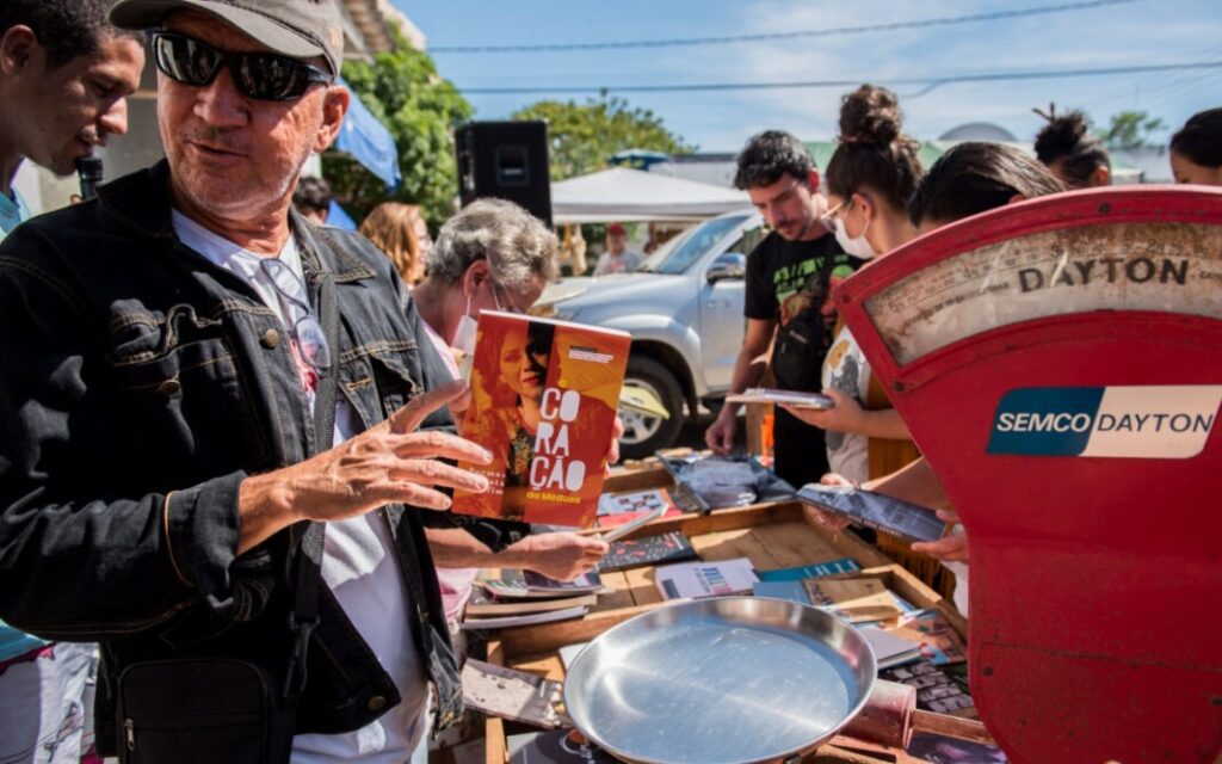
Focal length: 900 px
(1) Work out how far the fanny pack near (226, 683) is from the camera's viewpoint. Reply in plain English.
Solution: That's 0.87 m.
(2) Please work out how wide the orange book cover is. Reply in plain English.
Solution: 0.15 m wide.
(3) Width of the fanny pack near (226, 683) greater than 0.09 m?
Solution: yes
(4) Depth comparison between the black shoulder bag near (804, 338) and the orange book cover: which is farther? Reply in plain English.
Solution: It's the black shoulder bag.
